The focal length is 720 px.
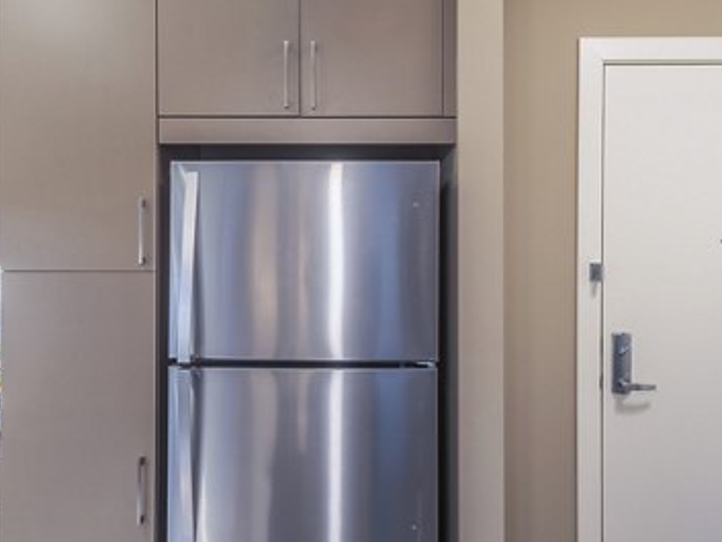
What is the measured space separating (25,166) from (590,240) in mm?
1969

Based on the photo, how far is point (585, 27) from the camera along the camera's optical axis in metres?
2.74

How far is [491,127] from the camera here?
2070 mm

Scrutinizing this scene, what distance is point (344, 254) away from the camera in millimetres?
1987

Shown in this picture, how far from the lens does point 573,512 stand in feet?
9.03

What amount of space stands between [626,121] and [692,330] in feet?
2.68

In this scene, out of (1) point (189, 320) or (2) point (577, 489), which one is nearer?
(1) point (189, 320)

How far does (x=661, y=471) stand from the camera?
2.75 m

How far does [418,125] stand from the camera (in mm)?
2090

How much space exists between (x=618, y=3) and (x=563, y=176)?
0.68 m

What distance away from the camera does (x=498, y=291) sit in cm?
206

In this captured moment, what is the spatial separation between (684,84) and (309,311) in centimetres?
174

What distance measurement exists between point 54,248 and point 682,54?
2.31m

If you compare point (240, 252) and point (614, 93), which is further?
point (614, 93)

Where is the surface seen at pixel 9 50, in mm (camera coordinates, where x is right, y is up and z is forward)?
(-1024, 643, 2034)

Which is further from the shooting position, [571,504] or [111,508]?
[571,504]

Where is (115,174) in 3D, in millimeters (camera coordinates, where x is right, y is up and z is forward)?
(-718, 281, 2058)

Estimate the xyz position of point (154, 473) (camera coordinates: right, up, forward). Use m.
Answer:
(-0.60, -0.59, 2.05)

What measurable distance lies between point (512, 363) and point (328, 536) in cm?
108

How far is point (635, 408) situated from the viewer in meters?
2.75

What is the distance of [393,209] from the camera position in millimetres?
1995
